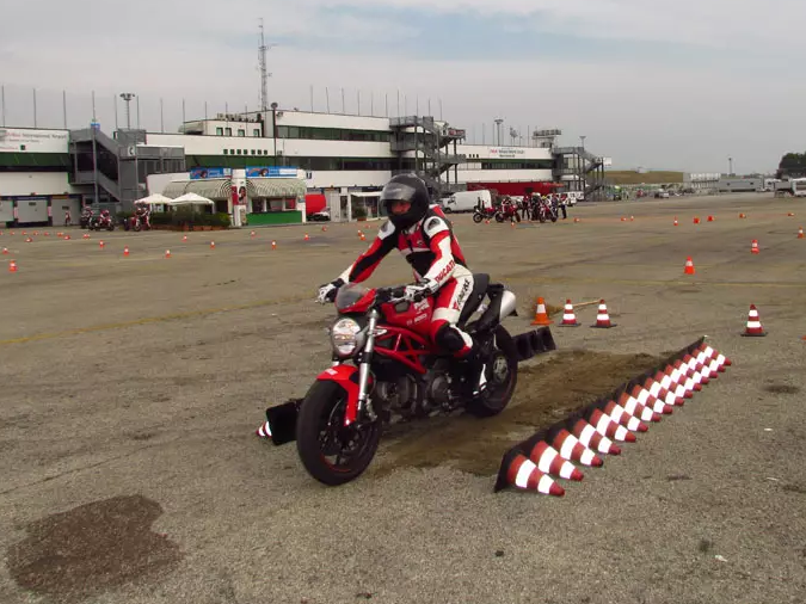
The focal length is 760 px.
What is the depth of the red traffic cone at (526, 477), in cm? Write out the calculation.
Endpoints: (497, 482), (564, 490)
Actual size ≈ 39.8 cm
Apparent size = √((564 − 497)² + (490 − 482)²) = 67 px
Distance from the camera = focal length × actual size / apparent size = 760 × 39.8 / 67 = 451.5 cm
